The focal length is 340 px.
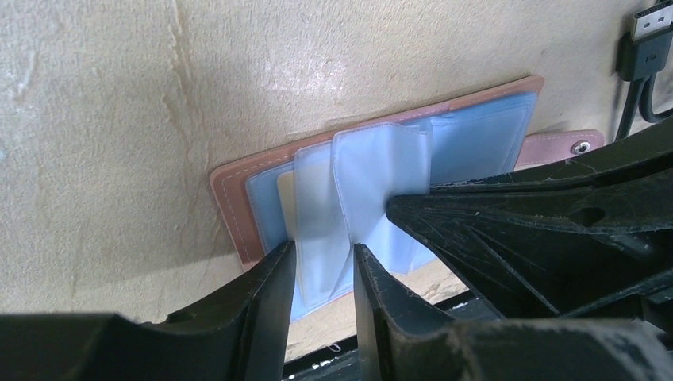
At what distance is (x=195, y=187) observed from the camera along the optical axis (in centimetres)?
11.8

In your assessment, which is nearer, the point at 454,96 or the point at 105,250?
the point at 105,250

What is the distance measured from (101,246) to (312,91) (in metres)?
0.089

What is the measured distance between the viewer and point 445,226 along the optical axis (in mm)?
149

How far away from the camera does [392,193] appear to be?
6.14 inches

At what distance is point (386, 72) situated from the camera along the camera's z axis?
0.126m

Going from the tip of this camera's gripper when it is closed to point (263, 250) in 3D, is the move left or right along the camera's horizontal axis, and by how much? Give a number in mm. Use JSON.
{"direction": "left", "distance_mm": 25}

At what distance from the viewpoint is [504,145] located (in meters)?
0.170

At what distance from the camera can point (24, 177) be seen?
0.092 meters

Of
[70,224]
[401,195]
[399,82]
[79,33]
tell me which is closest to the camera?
[79,33]

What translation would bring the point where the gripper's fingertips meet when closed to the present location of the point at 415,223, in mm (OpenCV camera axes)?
(42, -11, 8)

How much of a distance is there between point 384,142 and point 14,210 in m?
0.121

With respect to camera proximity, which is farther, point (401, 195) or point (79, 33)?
point (401, 195)

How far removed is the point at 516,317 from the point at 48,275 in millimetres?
176

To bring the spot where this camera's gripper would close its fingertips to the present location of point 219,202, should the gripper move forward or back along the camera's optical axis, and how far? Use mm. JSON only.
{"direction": "back", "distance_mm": 25}

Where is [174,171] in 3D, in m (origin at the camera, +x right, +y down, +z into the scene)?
(-0.055, -0.007, 0.111)

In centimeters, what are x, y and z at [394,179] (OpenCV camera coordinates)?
(2.3, -0.6, 15.2)

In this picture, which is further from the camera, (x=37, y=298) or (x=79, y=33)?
(x=37, y=298)

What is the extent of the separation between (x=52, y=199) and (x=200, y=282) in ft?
0.211

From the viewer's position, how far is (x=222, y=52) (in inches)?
3.80

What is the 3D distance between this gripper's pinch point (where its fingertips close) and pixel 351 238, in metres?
0.017

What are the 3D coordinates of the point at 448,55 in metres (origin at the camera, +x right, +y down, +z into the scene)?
(0.042, -0.054, 0.134)

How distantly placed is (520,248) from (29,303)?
0.180 meters

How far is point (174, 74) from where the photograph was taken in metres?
0.094

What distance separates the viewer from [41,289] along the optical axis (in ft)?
0.375

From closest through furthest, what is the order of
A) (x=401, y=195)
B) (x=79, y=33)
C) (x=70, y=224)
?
(x=79, y=33)
(x=70, y=224)
(x=401, y=195)

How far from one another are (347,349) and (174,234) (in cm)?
17.9
